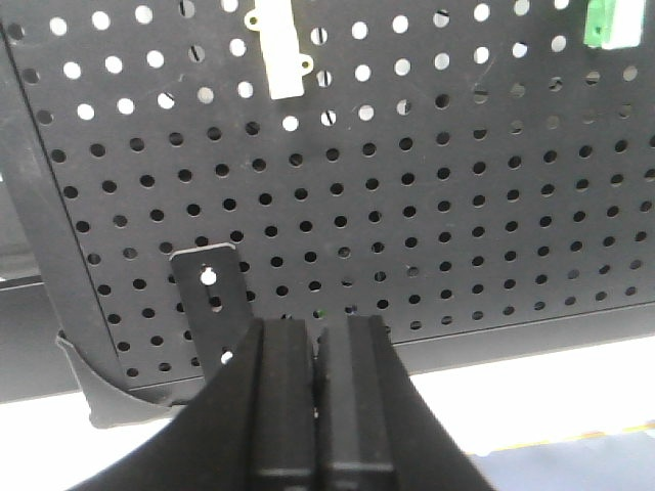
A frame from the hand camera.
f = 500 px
What's the range from the camera to pixel <628, 142>?
A: 0.426 metres
B: 0.227 metres
Answer:
B
Distance of pixel <54, 368> from the lens?
A: 0.281 metres
B: 0.146 metres
C: 0.541 metres
Answer:
A
Pixel <457, 127>: how much farther than pixel <362, 420>?
A: 0.042 metres
B: 0.139 metres
C: 0.023 metres
D: 0.076 metres
Answer:
B
Judging from the image, how far is pixel <322, 164> from pixel <362, 420>?
A: 0.082 metres
B: 0.151 metres
C: 0.514 metres
D: 0.278 metres
Answer:
B
For the log: distance between pixel <457, 127> and pixel <95, 150>?
A: 0.244 metres
B: 0.151 metres
C: 0.395 metres
Answer:
B
Straight-line distance, pixel <628, 142> to pixel <148, 226>?
A: 0.216 metres
B: 0.332 metres
Answer:
A
Quick sanity check: pixel <148, 226> more than 0.1 metres out from the camera?
A: Yes
B: No
Answer:
A
Would you say pixel <322, 164> lies more than 0.48 metres from where the camera is?
A: No
B: Yes
Answer:
A
